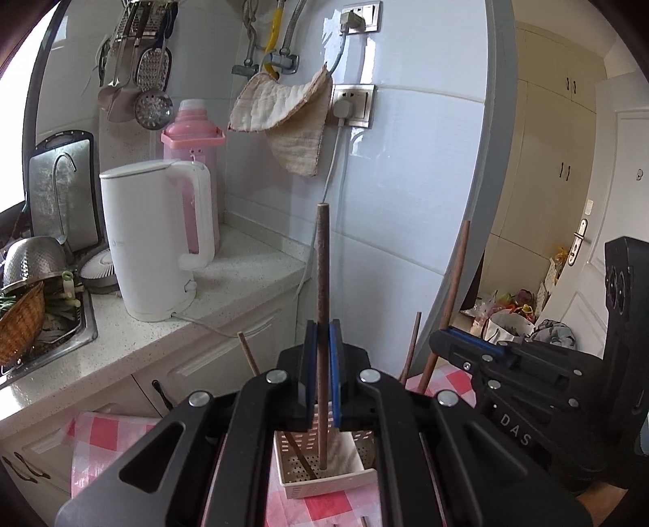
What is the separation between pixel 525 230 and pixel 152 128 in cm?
235.1

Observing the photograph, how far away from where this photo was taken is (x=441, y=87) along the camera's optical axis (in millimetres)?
291

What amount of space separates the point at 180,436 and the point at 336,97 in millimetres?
517

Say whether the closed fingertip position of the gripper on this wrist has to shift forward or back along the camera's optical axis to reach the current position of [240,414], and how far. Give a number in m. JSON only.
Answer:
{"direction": "back", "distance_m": 0.073}

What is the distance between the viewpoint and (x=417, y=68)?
0.977ft

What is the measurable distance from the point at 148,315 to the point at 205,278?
0.527 ft

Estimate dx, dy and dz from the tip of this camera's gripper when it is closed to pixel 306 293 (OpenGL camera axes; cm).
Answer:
(-4.4, -3.3, -50.4)

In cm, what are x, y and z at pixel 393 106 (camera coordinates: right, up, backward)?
(12.0, 27.4, -35.4)

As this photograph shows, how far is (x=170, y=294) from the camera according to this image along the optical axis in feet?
1.157

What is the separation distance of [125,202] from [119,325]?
21.5 centimetres

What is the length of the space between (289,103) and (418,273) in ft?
1.248

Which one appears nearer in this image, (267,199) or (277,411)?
(277,411)

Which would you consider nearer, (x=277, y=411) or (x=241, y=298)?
(x=277, y=411)

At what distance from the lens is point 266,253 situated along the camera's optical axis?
23.85 inches

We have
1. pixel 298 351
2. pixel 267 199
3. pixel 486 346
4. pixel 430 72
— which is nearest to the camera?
pixel 298 351

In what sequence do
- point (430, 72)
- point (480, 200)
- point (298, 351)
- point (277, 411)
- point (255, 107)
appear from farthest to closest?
1. point (480, 200)
2. point (255, 107)
3. point (430, 72)
4. point (298, 351)
5. point (277, 411)

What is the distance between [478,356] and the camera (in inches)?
4.78

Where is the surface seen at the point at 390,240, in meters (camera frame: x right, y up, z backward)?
(0.123, 0.048, -0.448)

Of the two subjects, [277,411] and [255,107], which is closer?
[277,411]

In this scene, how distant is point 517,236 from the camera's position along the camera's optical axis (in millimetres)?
1614

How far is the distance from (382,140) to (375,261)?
22.9 cm

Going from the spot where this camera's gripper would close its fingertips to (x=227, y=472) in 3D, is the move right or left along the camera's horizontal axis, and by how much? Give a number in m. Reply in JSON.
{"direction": "left", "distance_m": 0.021}

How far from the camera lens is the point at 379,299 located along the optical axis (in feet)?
1.657

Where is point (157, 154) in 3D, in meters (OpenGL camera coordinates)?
(-0.458, 0.309, -0.528)

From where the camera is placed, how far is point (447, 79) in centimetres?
27.8

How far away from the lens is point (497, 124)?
1.266 feet

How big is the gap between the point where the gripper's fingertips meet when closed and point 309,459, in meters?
0.272
